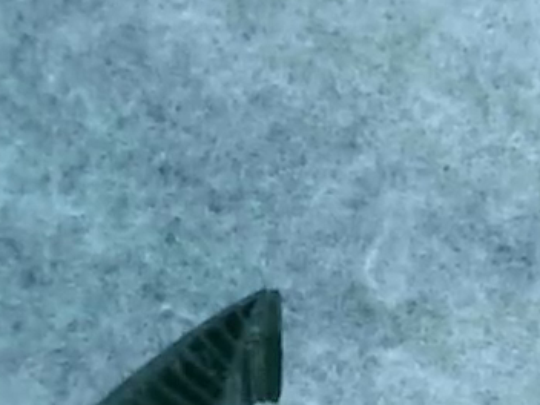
Q1. Please report the distance between the lens and point [359, 260].
A. 73 mm B. 131 mm C. 40 mm
A1. B. 131 mm

Q2. What's the spatial distance between point [526, 114] and point [28, 72]?
A. 60 mm B. 94 mm
A2. B. 94 mm

Q3. camera to point [28, 72] distance pls
A. 134 mm B. 283 mm
A3. A. 134 mm

Q4. What's the z-distance of point [28, 46] from the camera?
A. 86 mm B. 134 mm
A4. B. 134 mm

Q5. Is point [526, 114] less than 70 mm out from the lens?
A. No B. Yes
A5. A. No

